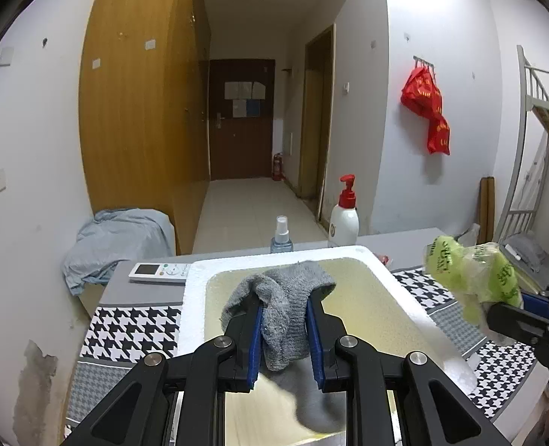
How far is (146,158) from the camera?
114.6 centimetres

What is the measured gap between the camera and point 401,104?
115.8 cm

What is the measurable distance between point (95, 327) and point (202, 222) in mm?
2132

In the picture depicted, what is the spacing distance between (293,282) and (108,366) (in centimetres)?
32.7

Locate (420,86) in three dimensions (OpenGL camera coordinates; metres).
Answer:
(0.871, 0.861, -1.026)

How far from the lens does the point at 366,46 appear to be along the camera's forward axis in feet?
3.930

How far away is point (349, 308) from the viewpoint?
215mm

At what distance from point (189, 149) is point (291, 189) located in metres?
1.785

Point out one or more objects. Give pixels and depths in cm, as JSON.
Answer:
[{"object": "grey sock", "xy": [288, 314], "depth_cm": 10.0}, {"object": "foam box", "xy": [196, 280], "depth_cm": 17.7}]

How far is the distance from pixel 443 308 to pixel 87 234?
1.550 m

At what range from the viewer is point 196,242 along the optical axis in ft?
6.559

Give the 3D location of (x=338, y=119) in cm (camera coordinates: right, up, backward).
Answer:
(53.6, 88.8, -178.1)

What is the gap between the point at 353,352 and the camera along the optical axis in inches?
2.65

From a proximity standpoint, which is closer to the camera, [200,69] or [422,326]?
[422,326]

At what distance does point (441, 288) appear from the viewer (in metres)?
0.380

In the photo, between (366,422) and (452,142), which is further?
(452,142)

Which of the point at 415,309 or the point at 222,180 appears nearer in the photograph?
the point at 415,309

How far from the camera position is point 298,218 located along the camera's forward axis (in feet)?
8.191
